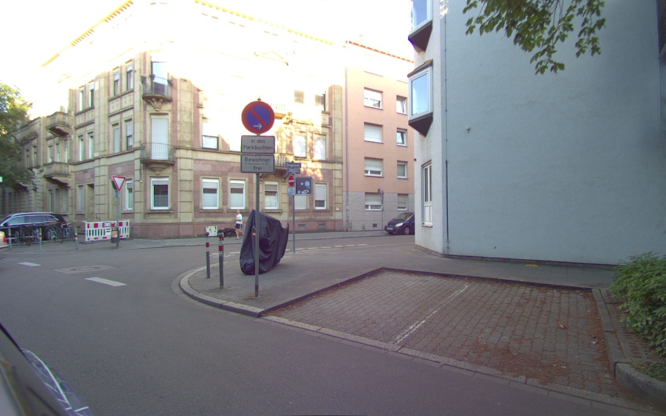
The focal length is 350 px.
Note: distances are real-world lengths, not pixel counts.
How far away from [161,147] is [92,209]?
9.35 meters

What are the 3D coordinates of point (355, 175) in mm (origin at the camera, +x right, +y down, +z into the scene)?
(2112, -2334, 26752)

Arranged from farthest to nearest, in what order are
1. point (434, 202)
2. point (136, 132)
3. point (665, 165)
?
point (136, 132), point (434, 202), point (665, 165)

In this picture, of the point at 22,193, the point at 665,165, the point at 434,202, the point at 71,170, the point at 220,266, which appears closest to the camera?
the point at 665,165

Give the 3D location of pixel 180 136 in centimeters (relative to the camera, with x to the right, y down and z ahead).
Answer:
(-854, -396, 2002)

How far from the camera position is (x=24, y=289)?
6896 mm

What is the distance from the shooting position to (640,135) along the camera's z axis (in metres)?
7.57

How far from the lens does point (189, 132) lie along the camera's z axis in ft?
66.5

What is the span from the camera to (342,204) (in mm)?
26102

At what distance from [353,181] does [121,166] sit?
15667mm

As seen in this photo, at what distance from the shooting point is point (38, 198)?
29663mm

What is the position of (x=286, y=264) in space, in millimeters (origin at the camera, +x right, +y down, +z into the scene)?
(-1183, 1616, 9941)

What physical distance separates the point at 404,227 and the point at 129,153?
59.8ft

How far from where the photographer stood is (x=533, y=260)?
342 inches

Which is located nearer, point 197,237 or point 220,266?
point 220,266

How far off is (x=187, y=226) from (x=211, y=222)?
4.58ft

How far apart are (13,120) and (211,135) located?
64.9 ft

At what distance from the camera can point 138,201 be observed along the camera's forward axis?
1985cm

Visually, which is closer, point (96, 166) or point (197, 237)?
point (197, 237)

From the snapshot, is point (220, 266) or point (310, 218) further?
point (310, 218)

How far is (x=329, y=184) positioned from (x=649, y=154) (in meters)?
19.4

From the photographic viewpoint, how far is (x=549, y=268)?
820 centimetres

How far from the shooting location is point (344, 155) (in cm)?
2624
